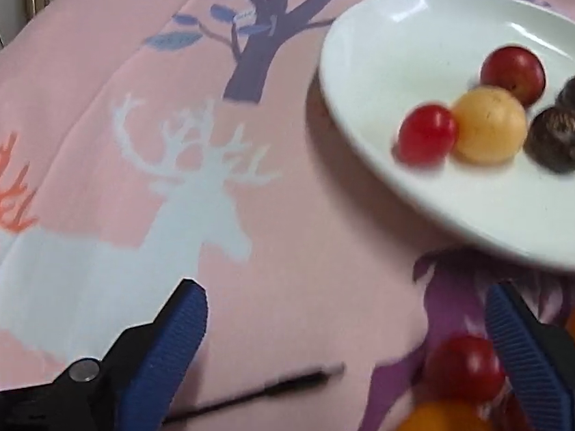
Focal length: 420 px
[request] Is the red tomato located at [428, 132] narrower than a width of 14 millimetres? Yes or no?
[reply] No
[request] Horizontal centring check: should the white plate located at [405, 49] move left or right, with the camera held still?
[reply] Left
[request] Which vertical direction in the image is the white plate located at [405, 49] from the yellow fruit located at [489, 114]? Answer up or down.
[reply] Up
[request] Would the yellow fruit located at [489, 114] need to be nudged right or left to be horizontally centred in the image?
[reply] Left
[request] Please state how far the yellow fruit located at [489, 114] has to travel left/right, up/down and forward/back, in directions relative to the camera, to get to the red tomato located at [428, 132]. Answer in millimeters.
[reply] Left 33 millimetres, down 11 millimetres, back 6 millimetres
